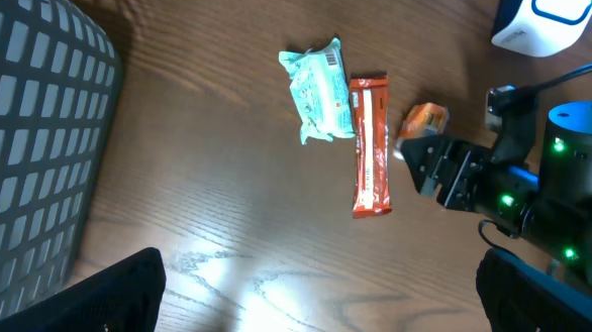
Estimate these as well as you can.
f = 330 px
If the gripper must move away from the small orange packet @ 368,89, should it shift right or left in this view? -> Left
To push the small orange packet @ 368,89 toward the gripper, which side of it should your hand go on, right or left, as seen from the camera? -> Right
